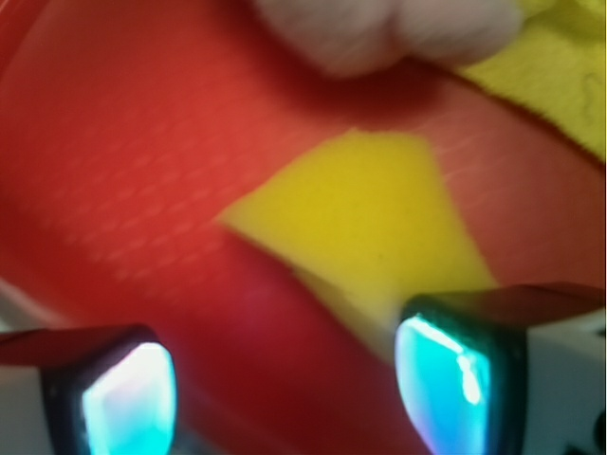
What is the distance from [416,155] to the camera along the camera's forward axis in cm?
9.0

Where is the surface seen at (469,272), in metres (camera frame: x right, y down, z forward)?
(0.052, 0.012, 0.087)

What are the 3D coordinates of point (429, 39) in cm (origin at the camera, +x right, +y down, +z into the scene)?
(2.8, -3.9, 6.0)

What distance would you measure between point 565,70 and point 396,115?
0.174 feet

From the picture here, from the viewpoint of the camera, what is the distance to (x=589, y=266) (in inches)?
3.31

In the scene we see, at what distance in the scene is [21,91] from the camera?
0.10m

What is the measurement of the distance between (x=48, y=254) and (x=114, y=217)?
0.083ft

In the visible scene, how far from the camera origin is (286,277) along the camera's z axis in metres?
0.09

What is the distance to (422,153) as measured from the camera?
90mm

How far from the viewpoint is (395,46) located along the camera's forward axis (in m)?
0.07

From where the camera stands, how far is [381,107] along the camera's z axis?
3.63 inches

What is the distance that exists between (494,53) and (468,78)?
0.03 m

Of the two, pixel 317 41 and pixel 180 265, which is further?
pixel 180 265

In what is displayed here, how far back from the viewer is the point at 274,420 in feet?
0.28

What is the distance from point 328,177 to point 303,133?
16mm

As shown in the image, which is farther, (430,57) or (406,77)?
(406,77)

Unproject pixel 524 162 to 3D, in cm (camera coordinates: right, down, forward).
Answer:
(7.0, -2.0, 8.7)

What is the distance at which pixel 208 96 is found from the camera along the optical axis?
0.10 m

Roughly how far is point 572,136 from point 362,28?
73 millimetres

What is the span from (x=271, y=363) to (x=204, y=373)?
0.77 inches

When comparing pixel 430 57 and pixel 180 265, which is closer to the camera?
pixel 430 57
